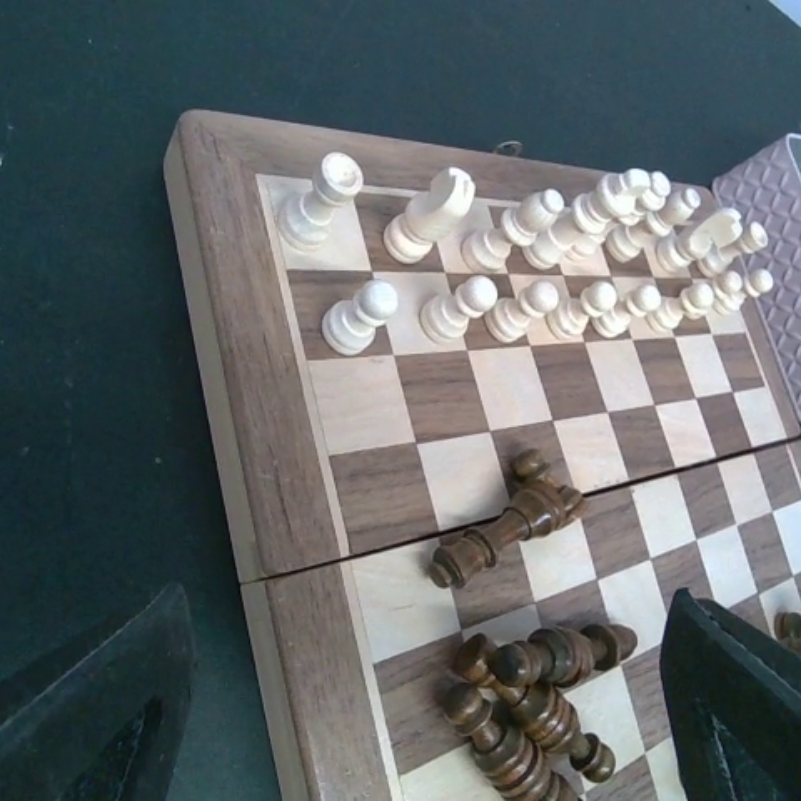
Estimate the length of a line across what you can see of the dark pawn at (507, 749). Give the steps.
Physical span: about 1.5 cm
Opposite edges: (482, 771), (523, 736)
Span in the image = sqrt((523 - 482)^2 + (771 - 736)^2) = 54 px
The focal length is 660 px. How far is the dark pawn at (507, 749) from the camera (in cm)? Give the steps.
Distance from the camera = focal length * physical span / span in the image = 660 * 1.5 / 54 = 18.3 cm
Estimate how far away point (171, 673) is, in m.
0.088
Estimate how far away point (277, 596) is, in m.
0.169
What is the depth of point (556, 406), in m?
0.244
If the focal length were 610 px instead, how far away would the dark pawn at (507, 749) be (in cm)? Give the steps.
Distance from the camera = focal length * physical span / span in the image = 610 * 1.5 / 54 = 16.9 cm
